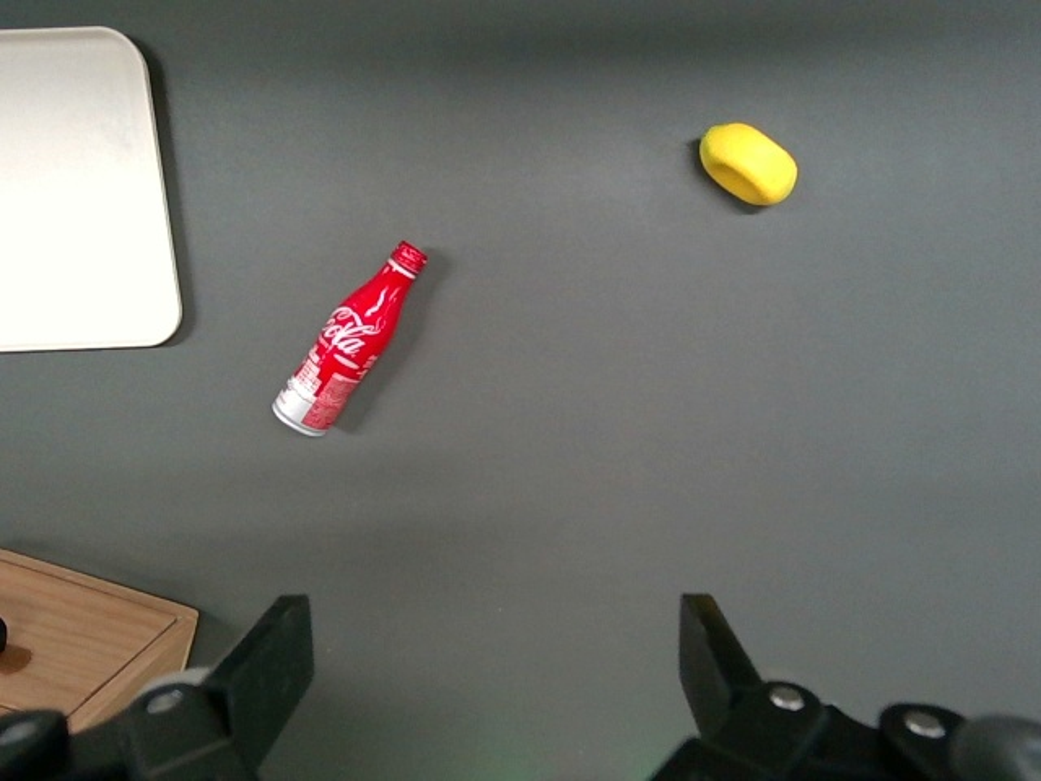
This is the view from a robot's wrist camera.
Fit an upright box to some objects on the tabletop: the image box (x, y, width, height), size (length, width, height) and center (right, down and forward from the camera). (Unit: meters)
1. yellow object: [699, 122, 98, 85], [0.080, 0.048, 0.055], [0.186, -0.189, 0.525] m
2. red bottle: [272, 242, 154, 194], [0.182, 0.051, 0.057], [-0.141, -0.047, 0.550] m

